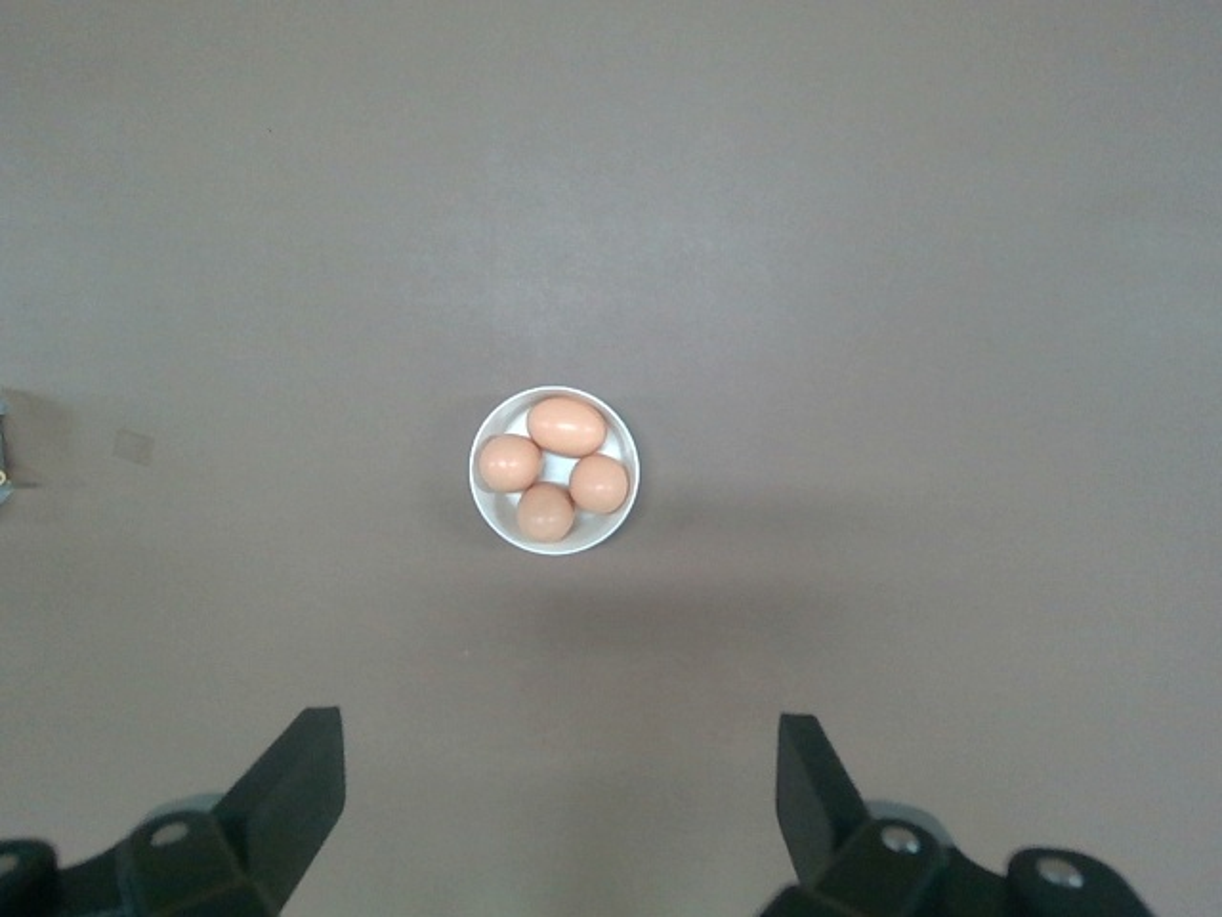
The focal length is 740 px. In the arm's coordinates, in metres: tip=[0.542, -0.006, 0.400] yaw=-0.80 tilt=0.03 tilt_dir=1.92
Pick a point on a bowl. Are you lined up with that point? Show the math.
Bowl: pixel (592, 530)
Spot straight below the gripper: (609, 494)
Error right in the image ≈ -0.012 m
Error up in the image ≈ -0.028 m
Image right, in the arm's axes = (cos(yaw), sin(yaw)) = (cos(-0.80), sin(-0.80)) = (0.697, -0.717)
Image up, in the arm's axes = (-sin(yaw), cos(yaw)) = (0.717, 0.697)
Move = error right × image right + error up × image up = -0.012 × (0.697, -0.717) + (-0.028) × (0.717, 0.697) = (-0.028, -0.011) m
Goal = tip + move = (0.542, -0.006) + (-0.028, -0.011) = (0.514, -0.017) m
Distance to move = √((-0.028)² + (-0.011)²) = 0.030 m
Lined up (within 0.02 m)? 0.030 ≥ 0.02, so no
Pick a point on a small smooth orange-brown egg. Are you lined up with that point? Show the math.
Small smooth orange-brown egg: pixel (600, 478)
Spot straight below the gripper: (609, 494)
Error right in the image ≈ -0.007 m
Error up in the image ≈ 0.011 m
Image right, in the arm's axes = (cos(yaw), sin(yaw)) = (cos(-0.80), sin(-0.80)) = (0.697, -0.717)
Image up, in the arm's axes = (-sin(yaw), cos(yaw)) = (0.717, 0.697)
Move = error right × image right + error up × image up = -0.007 × (0.697, -0.717) + 0.011 × (0.717, 0.697) = (0.003, 0.013) m
Goal = tip + move = (0.542, -0.006) + (0.003, 0.013) = (0.545, 0.007) m
Distance to move = √(0.003² + 0.013²) = 0.013 m
Lined up (within 0.02 m)? 0.013 < 0.02, so yes
